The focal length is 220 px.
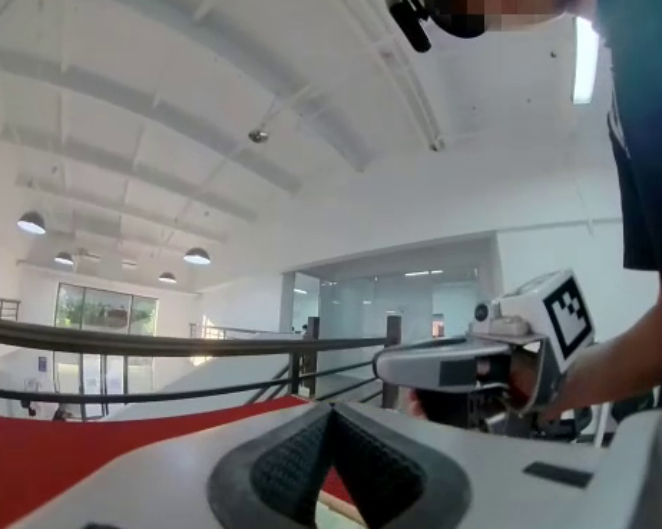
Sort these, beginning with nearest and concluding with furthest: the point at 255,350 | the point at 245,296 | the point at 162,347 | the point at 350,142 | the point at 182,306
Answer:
the point at 162,347, the point at 255,350, the point at 350,142, the point at 245,296, the point at 182,306

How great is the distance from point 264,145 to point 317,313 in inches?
156.15

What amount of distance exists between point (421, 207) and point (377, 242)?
74.9 cm

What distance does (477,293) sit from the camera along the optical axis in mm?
3571

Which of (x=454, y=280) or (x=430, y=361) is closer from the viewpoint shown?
(x=430, y=361)

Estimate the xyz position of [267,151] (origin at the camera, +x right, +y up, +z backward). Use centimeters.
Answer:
(-105.4, 192.6, -340.6)

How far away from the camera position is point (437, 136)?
245.2 centimetres

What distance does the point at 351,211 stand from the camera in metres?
3.364

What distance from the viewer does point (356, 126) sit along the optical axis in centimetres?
285.7

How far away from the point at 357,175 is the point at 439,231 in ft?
5.683

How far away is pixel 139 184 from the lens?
357.7cm

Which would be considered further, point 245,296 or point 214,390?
point 245,296

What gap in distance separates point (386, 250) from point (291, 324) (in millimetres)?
2570

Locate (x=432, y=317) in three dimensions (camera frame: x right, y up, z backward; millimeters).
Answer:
(2091, -1057, -4109)

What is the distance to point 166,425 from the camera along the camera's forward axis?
47.6 cm

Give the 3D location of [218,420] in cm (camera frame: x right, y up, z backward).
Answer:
(-40.3, -54.4, -58.9)

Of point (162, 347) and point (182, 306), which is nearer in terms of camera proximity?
point (162, 347)

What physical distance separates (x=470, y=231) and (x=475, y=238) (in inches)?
6.41

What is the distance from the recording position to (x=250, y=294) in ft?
15.796

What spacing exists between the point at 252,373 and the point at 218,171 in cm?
339.0

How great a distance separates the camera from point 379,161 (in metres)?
3.320

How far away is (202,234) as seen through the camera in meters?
5.393

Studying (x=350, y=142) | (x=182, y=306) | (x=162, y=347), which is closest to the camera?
(x=162, y=347)
